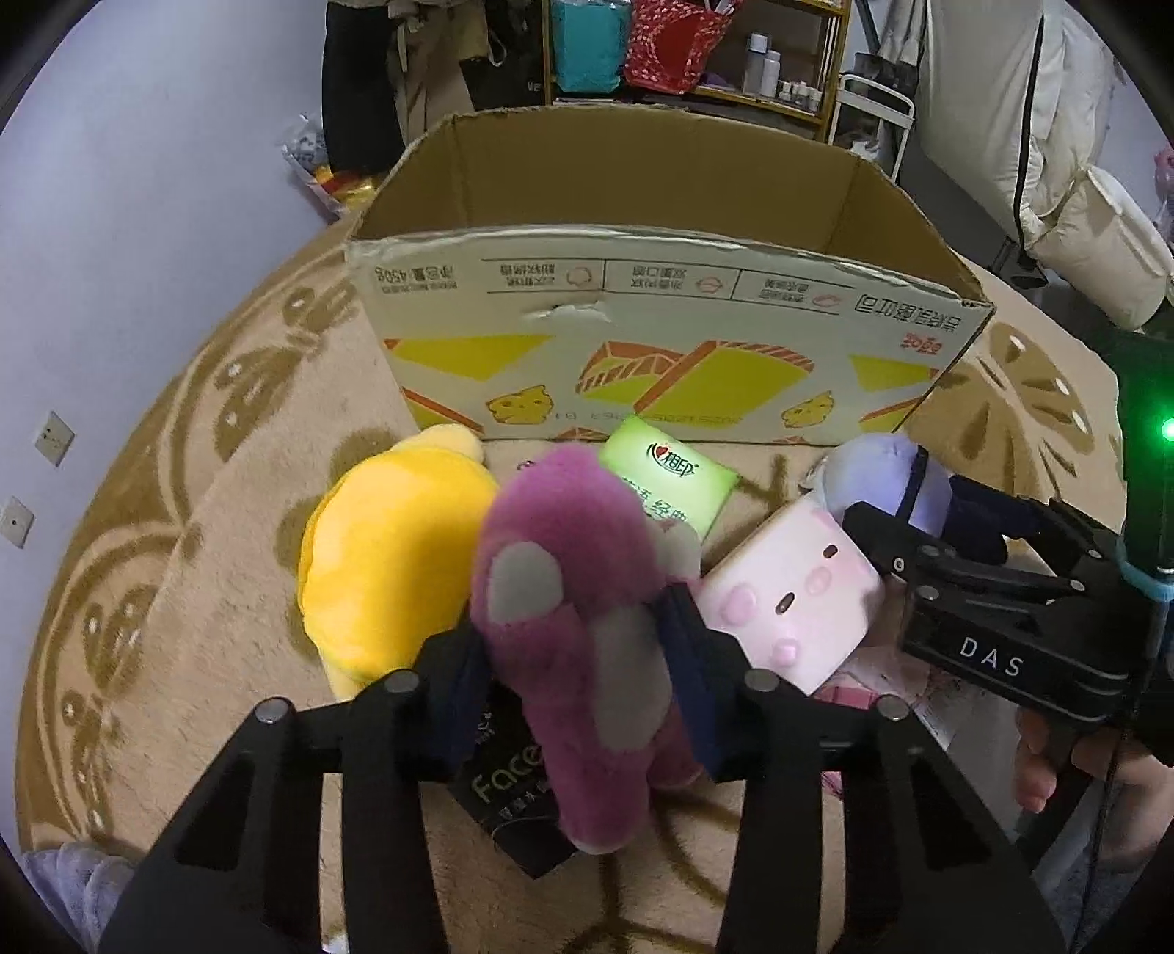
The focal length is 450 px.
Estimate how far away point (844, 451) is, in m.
0.179
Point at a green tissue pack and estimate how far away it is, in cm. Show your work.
Pixel: (668, 483)
Edges: (604, 443), (722, 510)
Apparent size = sqrt((722 - 604)^2 + (510 - 443)^2) = 136 px
Real size ≈ 5.2 cm
Distance = focal length * real size / apparent size = 450 * 5.2 / 136 = 17.2 cm
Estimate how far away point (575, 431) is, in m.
0.200
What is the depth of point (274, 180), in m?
0.752
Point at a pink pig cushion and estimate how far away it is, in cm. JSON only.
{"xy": [793, 595], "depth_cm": 12.2}
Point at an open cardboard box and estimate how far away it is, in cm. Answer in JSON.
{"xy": [660, 323], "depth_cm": 14.1}
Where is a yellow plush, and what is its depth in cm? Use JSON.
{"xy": [388, 551], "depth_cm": 12.6}
